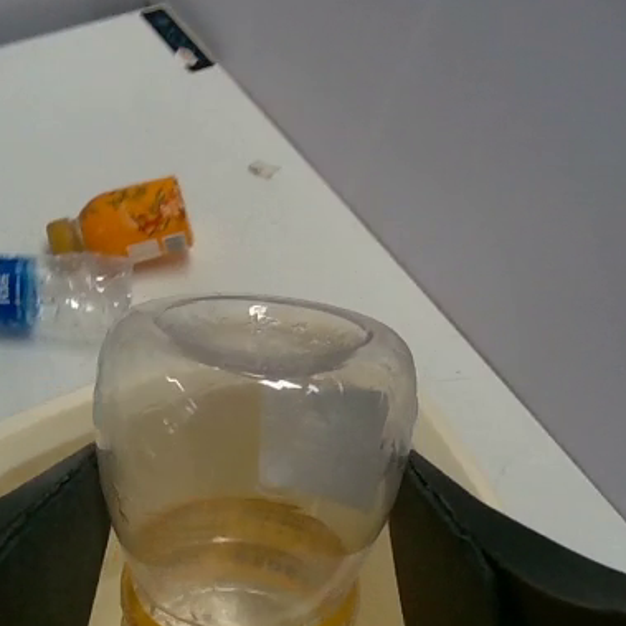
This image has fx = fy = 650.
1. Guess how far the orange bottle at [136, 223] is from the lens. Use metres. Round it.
0.53 m.
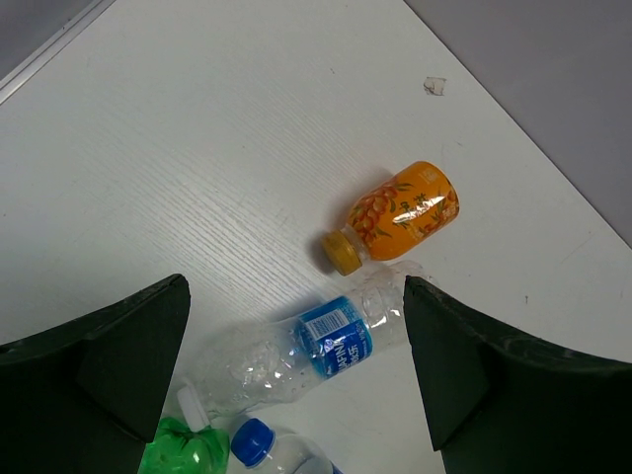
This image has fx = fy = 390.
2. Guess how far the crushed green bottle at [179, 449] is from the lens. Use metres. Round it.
0.26 m.
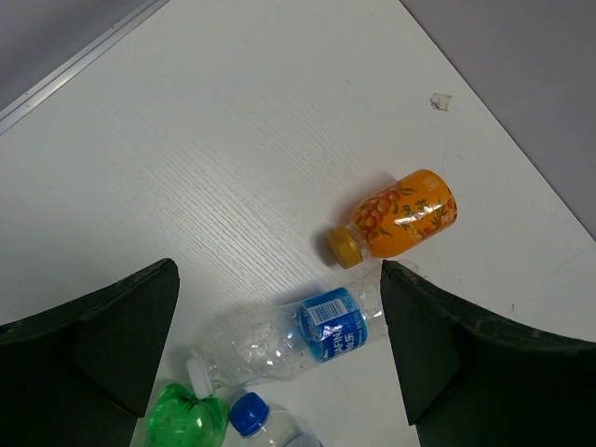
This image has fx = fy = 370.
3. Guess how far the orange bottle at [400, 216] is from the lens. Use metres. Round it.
0.32 m.
